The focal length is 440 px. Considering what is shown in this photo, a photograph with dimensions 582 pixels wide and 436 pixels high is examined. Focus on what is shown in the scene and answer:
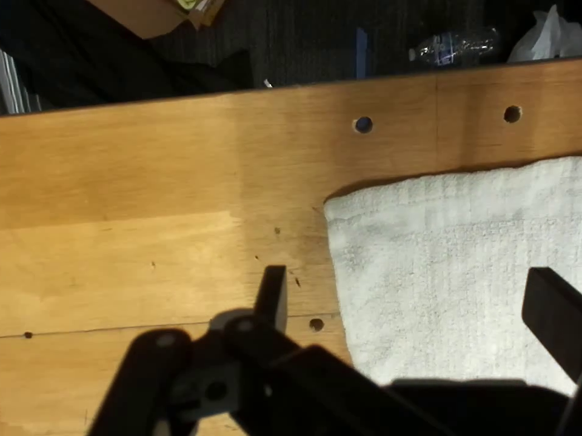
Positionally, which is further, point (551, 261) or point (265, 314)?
point (551, 261)

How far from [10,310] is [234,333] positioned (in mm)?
270

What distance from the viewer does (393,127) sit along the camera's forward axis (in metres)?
0.246

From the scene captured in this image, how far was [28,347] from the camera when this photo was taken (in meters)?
0.323

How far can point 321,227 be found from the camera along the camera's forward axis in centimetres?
27.0

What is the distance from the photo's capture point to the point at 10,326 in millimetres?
318

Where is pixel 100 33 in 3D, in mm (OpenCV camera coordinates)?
(-438, -428, 1067)

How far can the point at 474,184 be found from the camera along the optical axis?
9.69 inches

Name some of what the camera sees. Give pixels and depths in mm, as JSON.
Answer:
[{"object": "towel", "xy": [448, 254], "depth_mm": 263}]

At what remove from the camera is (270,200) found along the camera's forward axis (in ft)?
0.879

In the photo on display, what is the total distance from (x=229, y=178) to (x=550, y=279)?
0.593 feet

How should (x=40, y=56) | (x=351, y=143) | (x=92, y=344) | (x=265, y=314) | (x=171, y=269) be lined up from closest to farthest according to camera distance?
(x=265, y=314)
(x=351, y=143)
(x=171, y=269)
(x=92, y=344)
(x=40, y=56)

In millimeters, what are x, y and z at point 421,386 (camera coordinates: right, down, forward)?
(28, 37, 94)

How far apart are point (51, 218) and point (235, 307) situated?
0.127 m

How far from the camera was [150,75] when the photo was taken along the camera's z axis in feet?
3.595

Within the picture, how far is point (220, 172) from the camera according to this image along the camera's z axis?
0.266 metres

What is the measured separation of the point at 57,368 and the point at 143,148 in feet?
0.580

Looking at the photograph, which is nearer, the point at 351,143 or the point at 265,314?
the point at 265,314
